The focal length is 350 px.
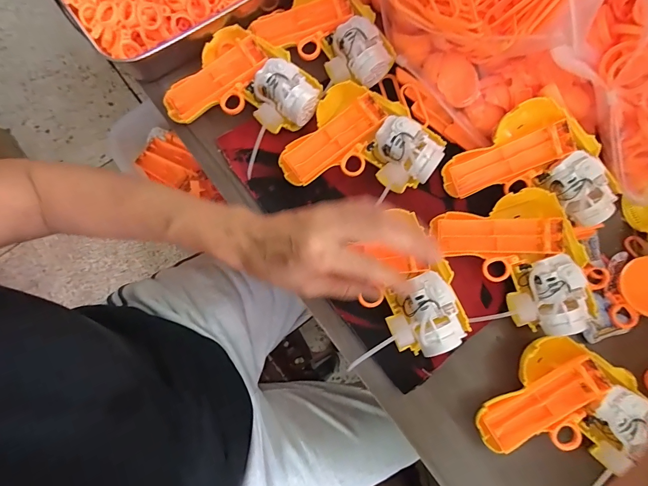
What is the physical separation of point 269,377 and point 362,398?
141 millimetres

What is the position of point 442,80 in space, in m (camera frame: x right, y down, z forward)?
(0.125, -0.171, 0.372)

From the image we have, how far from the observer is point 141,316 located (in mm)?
431

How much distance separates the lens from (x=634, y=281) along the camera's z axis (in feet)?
1.14

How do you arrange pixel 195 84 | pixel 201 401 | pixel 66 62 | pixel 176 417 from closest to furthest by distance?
pixel 176 417, pixel 201 401, pixel 195 84, pixel 66 62

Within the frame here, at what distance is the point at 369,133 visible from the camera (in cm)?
36.0

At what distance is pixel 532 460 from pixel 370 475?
0.21 m

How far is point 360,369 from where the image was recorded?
0.35 metres

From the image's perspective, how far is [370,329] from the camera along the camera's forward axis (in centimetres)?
34.5

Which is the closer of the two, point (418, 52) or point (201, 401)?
point (201, 401)

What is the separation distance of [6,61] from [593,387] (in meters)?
1.73

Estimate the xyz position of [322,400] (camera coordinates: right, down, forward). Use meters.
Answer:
(-0.002, 0.218, 0.486)

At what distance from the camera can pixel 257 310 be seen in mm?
479

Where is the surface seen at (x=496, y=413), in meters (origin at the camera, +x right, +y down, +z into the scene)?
(0.157, 0.155, 0.320)

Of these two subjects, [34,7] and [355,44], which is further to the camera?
[34,7]

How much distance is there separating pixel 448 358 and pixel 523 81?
0.28 m

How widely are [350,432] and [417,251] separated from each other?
0.32m

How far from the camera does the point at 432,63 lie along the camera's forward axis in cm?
37.5

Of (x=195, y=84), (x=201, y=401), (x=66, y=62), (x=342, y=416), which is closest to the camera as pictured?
(x=201, y=401)

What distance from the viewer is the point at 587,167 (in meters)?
0.33

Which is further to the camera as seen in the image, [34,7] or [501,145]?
[34,7]

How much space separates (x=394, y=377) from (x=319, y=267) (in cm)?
15.7

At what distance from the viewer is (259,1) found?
38.1 centimetres
